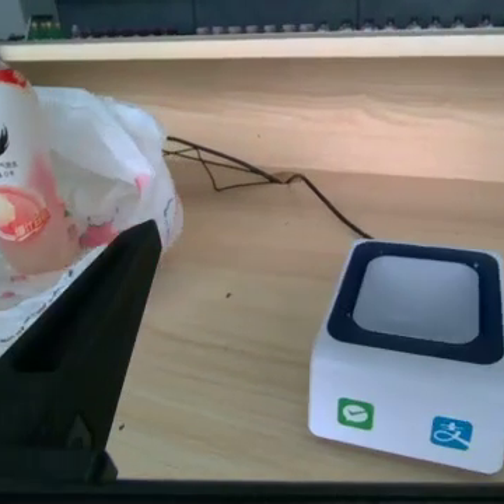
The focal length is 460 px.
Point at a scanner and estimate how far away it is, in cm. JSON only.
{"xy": [413, 356], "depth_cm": 21.0}
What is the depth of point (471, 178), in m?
0.545
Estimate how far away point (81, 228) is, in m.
0.464
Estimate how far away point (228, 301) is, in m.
0.353
